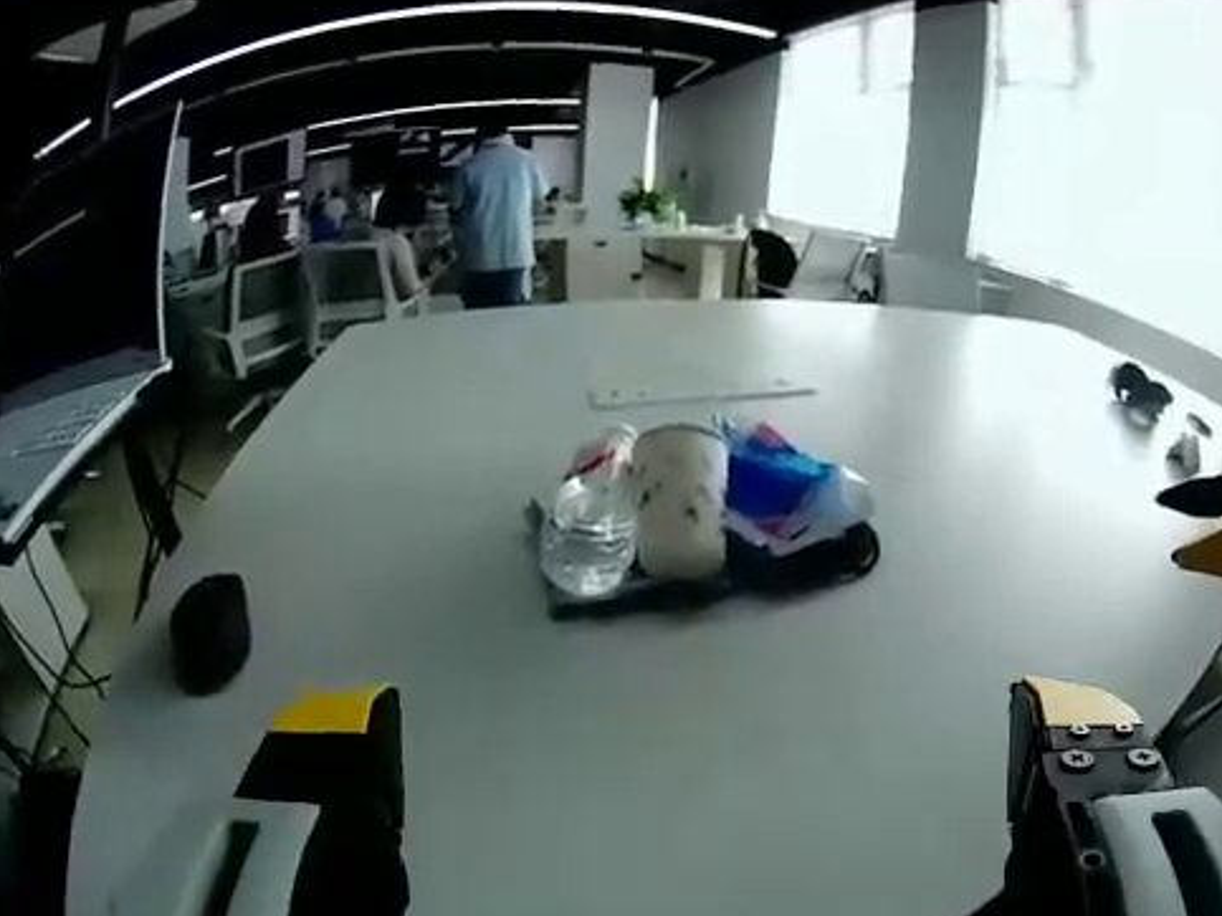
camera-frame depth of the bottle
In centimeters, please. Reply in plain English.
From the viewpoint of this photo, the bottle is 32.9 cm away.
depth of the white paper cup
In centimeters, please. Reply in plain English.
From the viewpoint of this photo, the white paper cup is 33.0 cm away.
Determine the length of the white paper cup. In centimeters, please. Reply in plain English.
Physically, the white paper cup is about 9.4 cm in length.
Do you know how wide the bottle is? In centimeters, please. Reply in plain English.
The bottle is roughly 5.6 cm across.
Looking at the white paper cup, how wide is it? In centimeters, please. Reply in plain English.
Width-wise, the white paper cup comes in at 5.1 cm.
